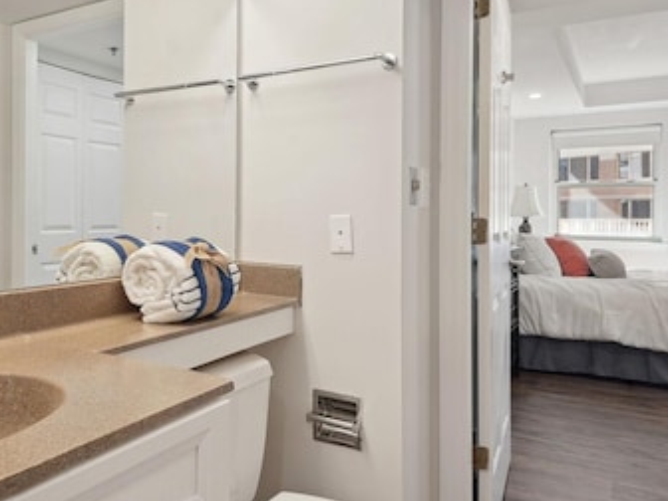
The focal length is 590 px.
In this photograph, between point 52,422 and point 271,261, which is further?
point 271,261

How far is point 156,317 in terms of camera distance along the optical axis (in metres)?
1.39

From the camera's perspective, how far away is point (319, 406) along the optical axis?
1811mm

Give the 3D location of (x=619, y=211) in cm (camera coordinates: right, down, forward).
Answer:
(310, -46, 730)

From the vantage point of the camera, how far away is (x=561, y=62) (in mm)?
4866

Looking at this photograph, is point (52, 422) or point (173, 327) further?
point (173, 327)

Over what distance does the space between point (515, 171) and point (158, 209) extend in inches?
254

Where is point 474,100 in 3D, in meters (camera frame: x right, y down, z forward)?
(0.43, -0.49, 1.99)

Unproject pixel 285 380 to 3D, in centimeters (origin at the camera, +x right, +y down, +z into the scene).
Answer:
(-16, 41, 185)

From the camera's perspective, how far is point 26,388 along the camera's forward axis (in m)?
0.92

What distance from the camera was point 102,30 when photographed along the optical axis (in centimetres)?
151

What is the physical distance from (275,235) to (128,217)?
0.47m

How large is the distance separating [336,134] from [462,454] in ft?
3.48

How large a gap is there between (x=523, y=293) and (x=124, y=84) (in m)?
3.46

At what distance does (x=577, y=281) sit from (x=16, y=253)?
3.99m

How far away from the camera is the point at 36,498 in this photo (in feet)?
2.01

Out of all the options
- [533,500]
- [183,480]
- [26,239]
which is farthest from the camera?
[533,500]

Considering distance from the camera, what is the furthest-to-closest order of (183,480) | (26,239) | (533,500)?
1. (533,500)
2. (26,239)
3. (183,480)

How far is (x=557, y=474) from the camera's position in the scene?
2.81m

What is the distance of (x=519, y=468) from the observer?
2.85 m

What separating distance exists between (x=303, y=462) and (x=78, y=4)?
147cm

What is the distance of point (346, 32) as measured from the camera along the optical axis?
172 centimetres
